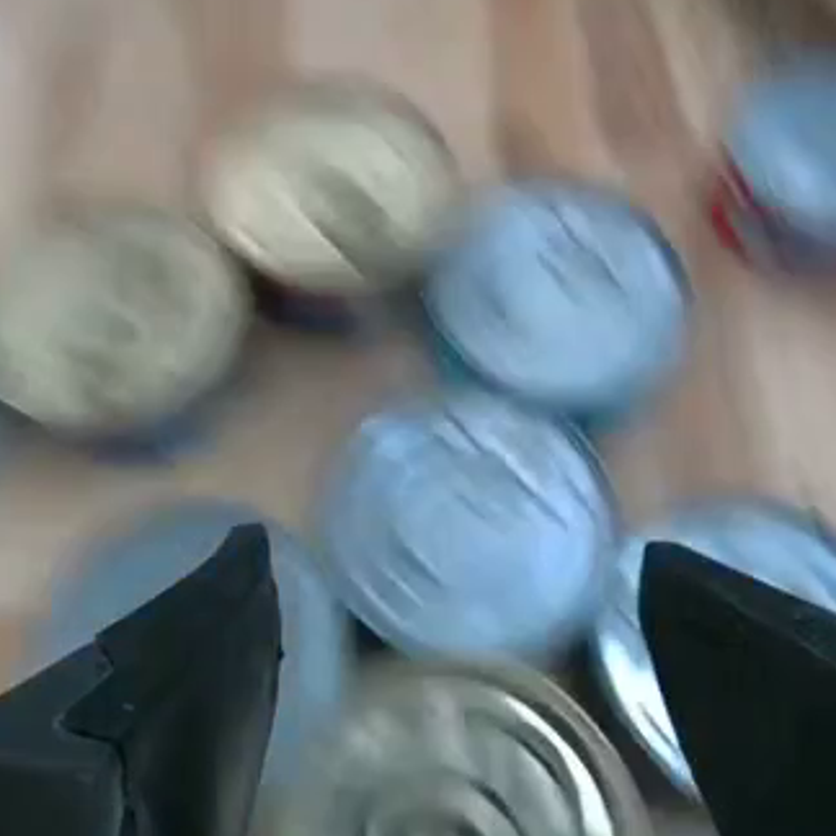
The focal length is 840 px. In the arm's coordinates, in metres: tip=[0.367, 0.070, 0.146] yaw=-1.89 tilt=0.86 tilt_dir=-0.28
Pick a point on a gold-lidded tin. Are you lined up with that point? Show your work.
Gold-lidded tin: pixel (465, 783)
Where the gripper would land if it went straight down: (451, 723)
Gap right in the image ≈ 0.002 m
Gap up in the image ≈ -0.014 m
Image right, in the arm's axes = (cos(yaw), sin(yaw)) = (cos(-1.89), sin(-1.89)) = (-0.314, -0.949)
Image up, in the arm's axes = (-sin(yaw), cos(yaw)) = (0.949, -0.314)
Move = gap right · image right + gap up · image up = 0.002 · (-0.314, -0.949) + (-0.014) · (0.949, -0.314) = (-0.014, 0.002) m
Target = tip + move = (0.367, 0.070) + (-0.014, 0.002) = (0.353, 0.072) m
Length of the move = √((-0.014)² + 0.002²) = 0.014 m
Lined up (within 0.02 m)? 0.014 < 0.02, so yes
